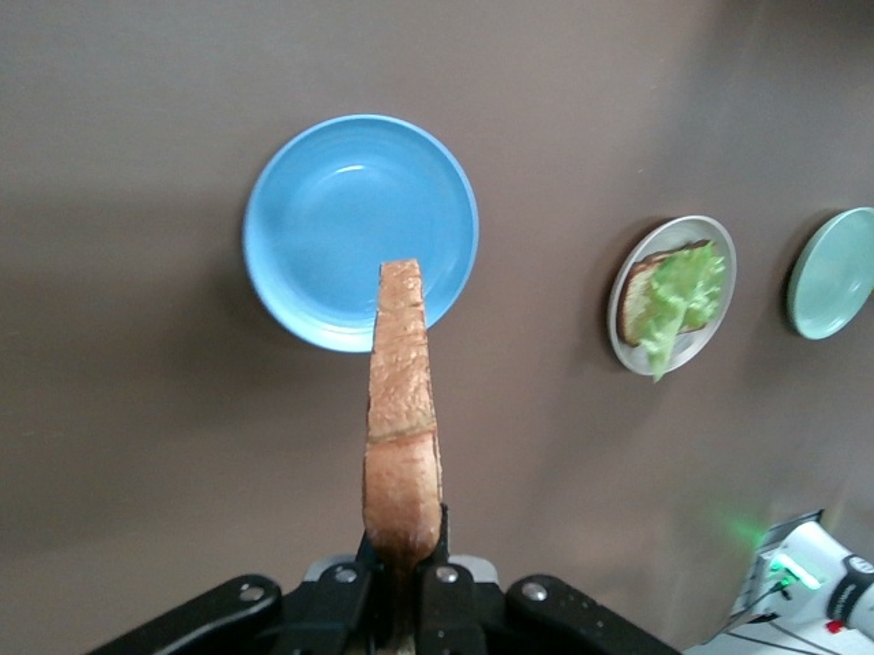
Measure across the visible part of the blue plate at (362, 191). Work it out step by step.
Physical span ≈ 19.8 cm
Edge pixels: (250, 273), (470, 187)
Span in pixels = sqrt((470 - 250)^2 + (273 - 187)^2) = 236 px
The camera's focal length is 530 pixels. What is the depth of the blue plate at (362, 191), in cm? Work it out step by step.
Distance from the camera = focal length * physical span / span in pixels = 530 * 19.8 / 236 = 44.5 cm
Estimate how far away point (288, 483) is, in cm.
51.9
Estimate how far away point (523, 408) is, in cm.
62.1
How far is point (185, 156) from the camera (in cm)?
38.3
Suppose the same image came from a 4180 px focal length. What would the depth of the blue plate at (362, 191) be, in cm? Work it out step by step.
Distance from the camera = focal length * physical span / span in pixels = 4180 * 19.8 / 236 = 350.7 cm
